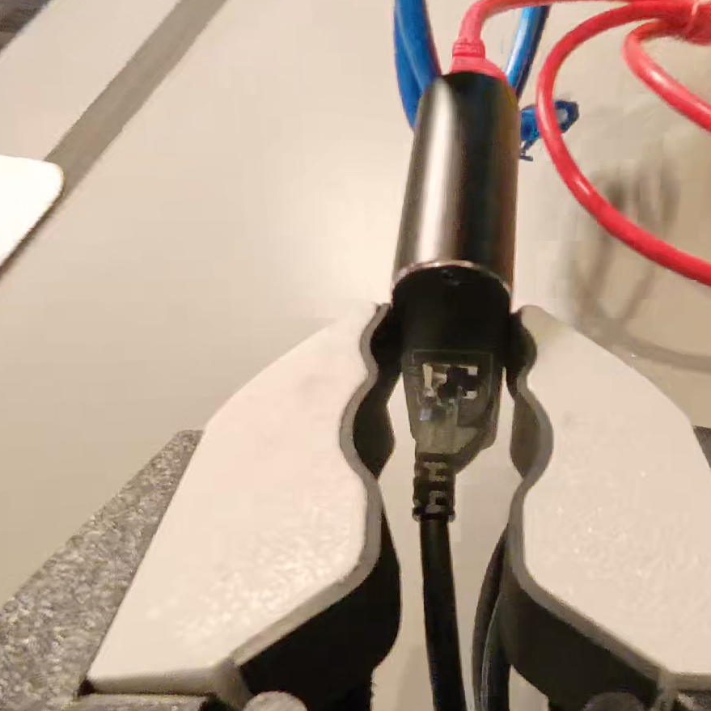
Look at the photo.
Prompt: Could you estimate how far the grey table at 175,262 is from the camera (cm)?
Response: 32.7 cm.

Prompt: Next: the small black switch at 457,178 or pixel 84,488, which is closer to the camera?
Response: The small black switch at 457,178.

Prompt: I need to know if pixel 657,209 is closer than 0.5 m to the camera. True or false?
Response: True.

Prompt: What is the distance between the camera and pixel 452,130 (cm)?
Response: 12.3 cm.

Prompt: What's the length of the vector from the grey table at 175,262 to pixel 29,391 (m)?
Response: 0.086 m.

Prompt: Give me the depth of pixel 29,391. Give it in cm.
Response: 31.9 cm.

